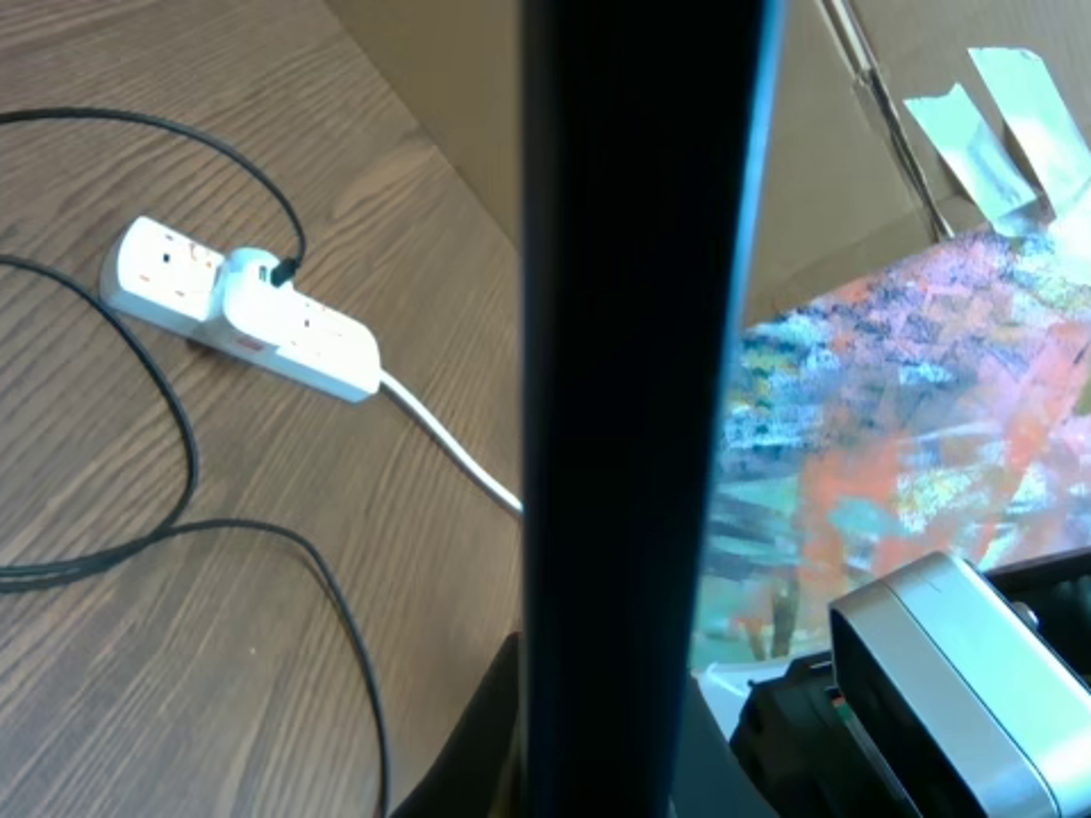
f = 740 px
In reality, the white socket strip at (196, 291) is 7.0 centimetres wide.
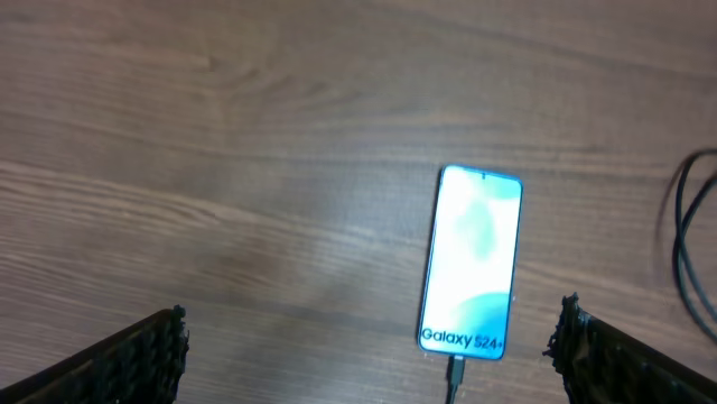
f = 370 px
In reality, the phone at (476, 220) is 7.5 centimetres wide.
